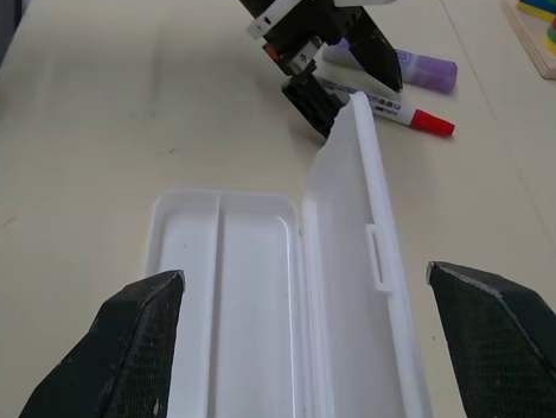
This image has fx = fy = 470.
* **point x=10, y=255 camera range:** 0.260 metres
* **depth to point x=522, y=51:** 0.449 metres
* **point x=108, y=67 observed depth:** 0.368 metres
* **point x=355, y=38 / point x=377, y=247 distance:** 0.234 metres
